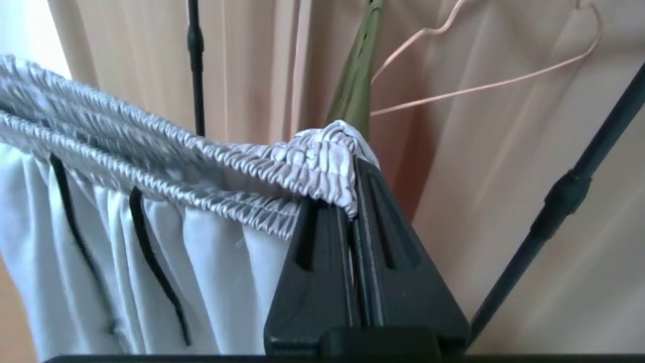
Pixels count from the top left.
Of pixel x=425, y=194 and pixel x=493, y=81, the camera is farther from pixel x=425, y=194.
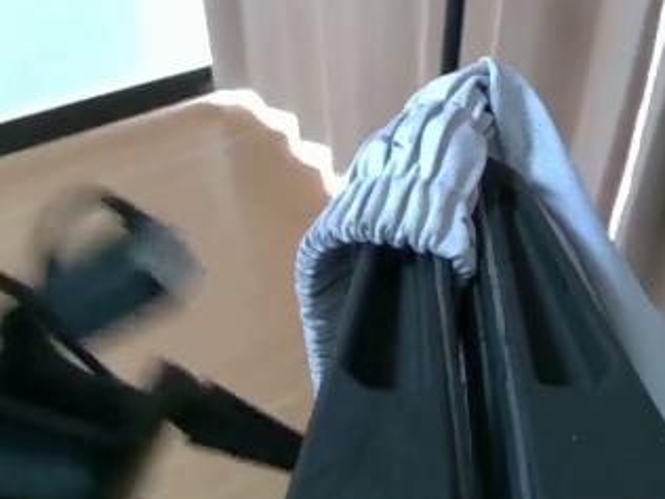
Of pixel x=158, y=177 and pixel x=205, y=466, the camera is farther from pixel x=158, y=177.
